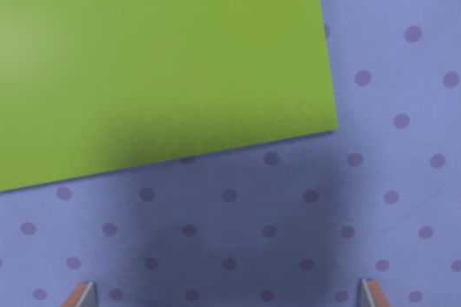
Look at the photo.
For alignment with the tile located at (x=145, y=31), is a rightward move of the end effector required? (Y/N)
N
